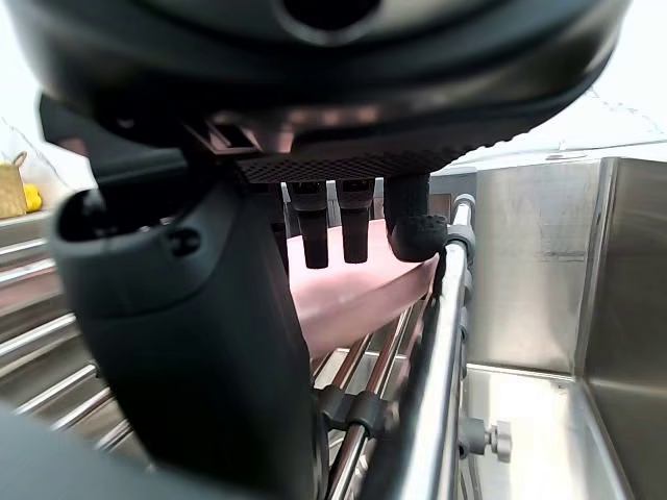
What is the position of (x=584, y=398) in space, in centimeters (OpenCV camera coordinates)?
(20.2, 11.7, 25.6)

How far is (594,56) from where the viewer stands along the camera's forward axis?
4.7 centimetres

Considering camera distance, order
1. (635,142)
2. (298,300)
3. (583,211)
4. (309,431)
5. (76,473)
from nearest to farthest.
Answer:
(76,473)
(309,431)
(298,300)
(583,211)
(635,142)

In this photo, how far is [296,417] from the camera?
66 millimetres

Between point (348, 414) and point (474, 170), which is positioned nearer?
point (348, 414)

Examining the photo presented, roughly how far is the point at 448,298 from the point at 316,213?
69mm

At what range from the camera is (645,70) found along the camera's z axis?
316 millimetres

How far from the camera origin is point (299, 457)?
0.07 m

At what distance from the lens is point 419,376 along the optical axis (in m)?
0.07

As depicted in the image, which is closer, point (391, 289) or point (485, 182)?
point (391, 289)

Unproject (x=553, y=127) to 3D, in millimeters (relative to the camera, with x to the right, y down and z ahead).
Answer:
(250, -150, 362)

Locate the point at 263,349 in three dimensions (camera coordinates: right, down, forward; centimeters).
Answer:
(-1.4, 1.7, 5.7)

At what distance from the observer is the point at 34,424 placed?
0.04 meters

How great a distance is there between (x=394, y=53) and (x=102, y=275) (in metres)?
0.05

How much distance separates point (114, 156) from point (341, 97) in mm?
36

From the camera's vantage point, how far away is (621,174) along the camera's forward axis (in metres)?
0.22

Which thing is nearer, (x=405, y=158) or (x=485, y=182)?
(x=405, y=158)

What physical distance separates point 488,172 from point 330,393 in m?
0.23

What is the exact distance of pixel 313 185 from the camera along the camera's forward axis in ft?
0.41

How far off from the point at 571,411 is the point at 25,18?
1.142 ft

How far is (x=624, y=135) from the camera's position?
34.0 cm

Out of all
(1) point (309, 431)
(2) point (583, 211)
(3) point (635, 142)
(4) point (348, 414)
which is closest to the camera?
(1) point (309, 431)

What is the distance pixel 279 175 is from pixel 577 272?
0.26m
